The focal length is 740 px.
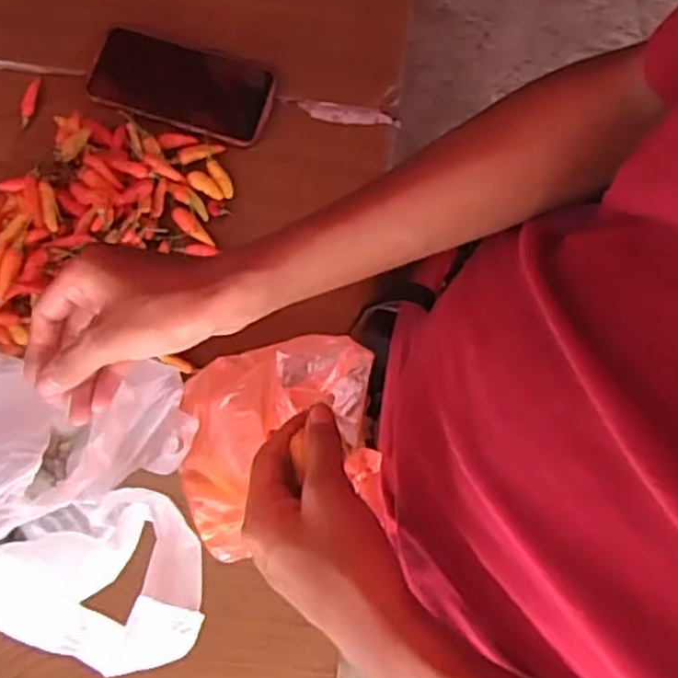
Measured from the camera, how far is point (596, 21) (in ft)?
5.060

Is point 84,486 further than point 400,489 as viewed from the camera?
Yes

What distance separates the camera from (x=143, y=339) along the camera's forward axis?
0.382 metres

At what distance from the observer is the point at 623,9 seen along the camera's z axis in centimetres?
154.1

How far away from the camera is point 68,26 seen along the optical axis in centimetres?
67.1

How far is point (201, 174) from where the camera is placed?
65.1 cm

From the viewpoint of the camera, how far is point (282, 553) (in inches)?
14.04

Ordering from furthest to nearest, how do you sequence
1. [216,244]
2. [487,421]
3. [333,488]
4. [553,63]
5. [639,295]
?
[553,63]
[216,244]
[333,488]
[487,421]
[639,295]

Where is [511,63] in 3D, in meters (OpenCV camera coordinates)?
(0.368, -0.586, 1.514)

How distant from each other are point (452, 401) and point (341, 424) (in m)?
0.261

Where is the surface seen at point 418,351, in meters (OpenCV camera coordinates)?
(0.045, 0.007, 0.421)

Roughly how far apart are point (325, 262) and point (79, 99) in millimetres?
401

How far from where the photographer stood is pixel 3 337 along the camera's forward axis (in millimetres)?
602

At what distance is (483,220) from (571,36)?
53.59 inches

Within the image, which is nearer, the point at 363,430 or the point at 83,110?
the point at 363,430

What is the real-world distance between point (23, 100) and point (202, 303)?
1.343 feet

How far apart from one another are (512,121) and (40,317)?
0.921ft

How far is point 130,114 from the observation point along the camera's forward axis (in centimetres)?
64.9

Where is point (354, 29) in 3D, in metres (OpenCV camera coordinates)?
(0.015, -0.295, 0.677)

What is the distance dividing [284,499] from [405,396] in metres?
0.085

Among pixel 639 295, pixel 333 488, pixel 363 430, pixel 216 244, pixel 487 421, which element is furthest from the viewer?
pixel 216 244

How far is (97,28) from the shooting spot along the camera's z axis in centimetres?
67.0
